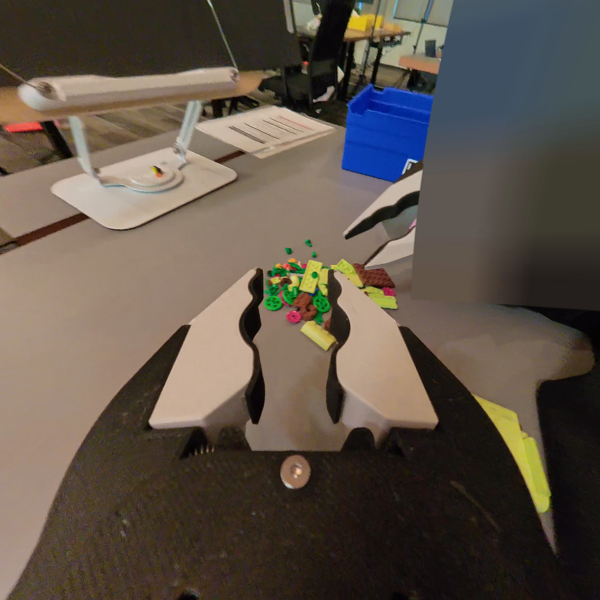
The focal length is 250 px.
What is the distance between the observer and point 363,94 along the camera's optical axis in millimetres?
484

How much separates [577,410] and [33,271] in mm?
511

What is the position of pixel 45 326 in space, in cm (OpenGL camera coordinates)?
(-22.9, -2.4, -22.6)

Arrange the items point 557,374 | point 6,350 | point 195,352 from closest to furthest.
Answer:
point 195,352
point 6,350
point 557,374

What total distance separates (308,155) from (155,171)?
294mm

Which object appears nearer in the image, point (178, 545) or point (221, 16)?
point (178, 545)

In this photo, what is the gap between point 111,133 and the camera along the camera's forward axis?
210.5cm

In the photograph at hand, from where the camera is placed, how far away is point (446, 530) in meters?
0.043

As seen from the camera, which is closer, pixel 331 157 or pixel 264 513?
pixel 264 513

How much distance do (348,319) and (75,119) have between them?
358 mm

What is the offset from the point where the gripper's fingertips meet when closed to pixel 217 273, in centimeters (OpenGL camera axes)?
(-9.5, 1.6, -13.6)

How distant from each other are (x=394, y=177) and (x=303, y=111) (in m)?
2.088

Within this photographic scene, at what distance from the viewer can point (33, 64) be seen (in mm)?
204

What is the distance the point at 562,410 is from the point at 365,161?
44.6 cm

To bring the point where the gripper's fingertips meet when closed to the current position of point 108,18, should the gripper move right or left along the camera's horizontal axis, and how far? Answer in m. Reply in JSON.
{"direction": "left", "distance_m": 0.172}

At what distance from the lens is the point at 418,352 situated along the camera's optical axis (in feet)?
0.272

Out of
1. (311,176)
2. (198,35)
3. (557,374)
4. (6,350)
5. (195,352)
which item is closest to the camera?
(195,352)

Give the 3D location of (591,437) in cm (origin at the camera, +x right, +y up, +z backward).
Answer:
(21.2, -10.0, -18.4)

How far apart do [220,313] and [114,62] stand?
301 mm

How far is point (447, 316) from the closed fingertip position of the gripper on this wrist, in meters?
0.212

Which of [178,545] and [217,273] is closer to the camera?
[178,545]

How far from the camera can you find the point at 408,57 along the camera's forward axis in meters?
1.328

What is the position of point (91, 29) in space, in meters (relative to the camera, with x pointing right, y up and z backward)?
(-0.183, 0.238, -0.221)

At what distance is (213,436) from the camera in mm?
64

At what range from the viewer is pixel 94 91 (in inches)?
8.77

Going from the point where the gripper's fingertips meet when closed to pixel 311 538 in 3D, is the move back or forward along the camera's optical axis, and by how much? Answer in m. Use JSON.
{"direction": "back", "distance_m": 0.111}

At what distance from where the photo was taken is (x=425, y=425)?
0.206ft
